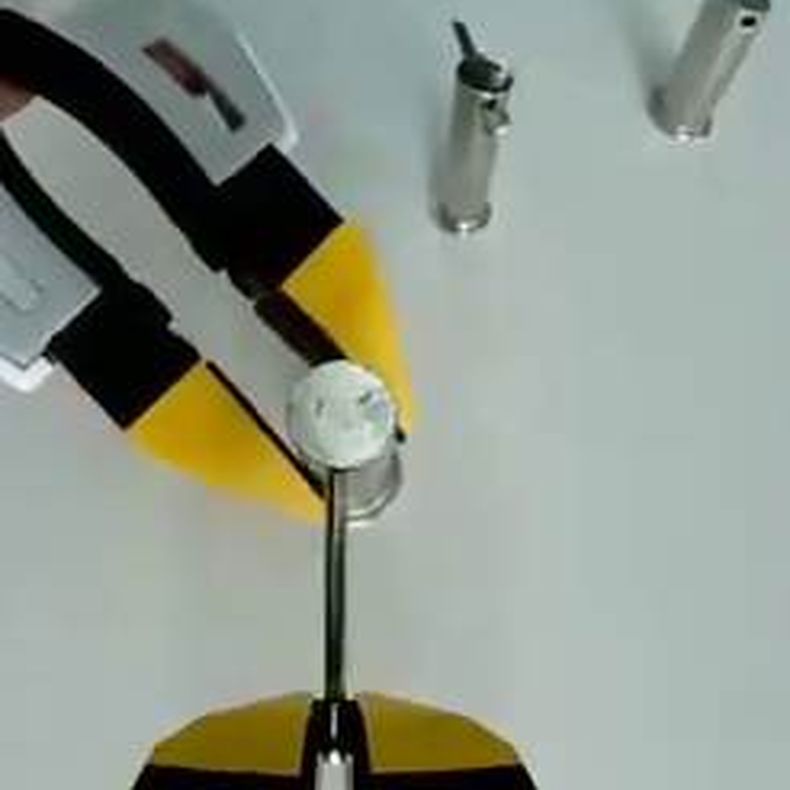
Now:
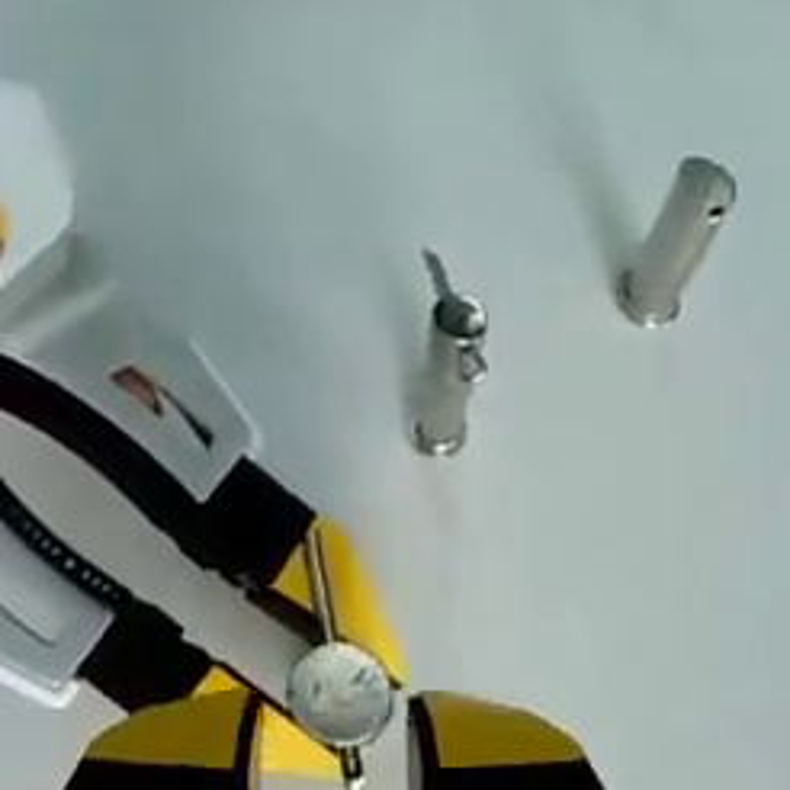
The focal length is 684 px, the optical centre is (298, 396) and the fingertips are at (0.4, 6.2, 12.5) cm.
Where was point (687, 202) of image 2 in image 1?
[720, 13]
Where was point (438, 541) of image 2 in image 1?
[456, 312]
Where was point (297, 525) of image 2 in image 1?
[317, 228]
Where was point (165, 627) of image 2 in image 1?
[153, 312]
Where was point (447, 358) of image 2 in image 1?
[472, 116]
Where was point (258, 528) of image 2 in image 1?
[275, 225]
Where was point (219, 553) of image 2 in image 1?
[230, 250]
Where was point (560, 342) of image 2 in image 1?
[589, 142]
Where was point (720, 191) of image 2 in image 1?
[754, 3]
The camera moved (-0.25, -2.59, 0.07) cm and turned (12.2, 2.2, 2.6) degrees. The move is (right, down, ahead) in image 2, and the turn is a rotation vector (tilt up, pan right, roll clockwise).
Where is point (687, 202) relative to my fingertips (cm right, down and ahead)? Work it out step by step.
In image 1: (720, 13)
Lens distortion: too large to triangulate
Depth ≈ 17.3 cm
Right of the camera ≈ 11.5 cm
Down from the camera ≈ -5.7 cm
Offset = (right, down, depth) − fingertips = (11.5, -5.7, 17.3) − (0.4, 6.2, 12.5) = (11.1, -11.9, 4.8) cm
Is that point where the fingertips would close? no
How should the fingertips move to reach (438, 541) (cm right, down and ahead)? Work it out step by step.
In image 1: (456, 312)
Lens distortion: small
Corrected for the turn = (456, 312) rotated by (-12.2, -2.2, -2.6) degrees = (427, 452)
Disparity in y = 452 − 541 = -89 px
Pixels from centre = 452 − 396 = 56 px
Depth = (focal length × move down − pixels from centre × move ahead) ÷ disparity = (684 × (-2.59) − 56 × 0.07) ÷ (-89) = (-1771.56 − 3.92) ÷ (-89) = -1775.48 ÷ (-89) = 19.9 cm
Right of the camera ≈ 4.2 cm
Down from the camera ≈ 4.4 cm
Offset = (right, down, depth) − fingertips = (4.2, 4.4, 19.9) − (0.4, 6.2, 12.5) = (3.8, -1.8, 7.4) cm
Is that point where the fingertips would close? no
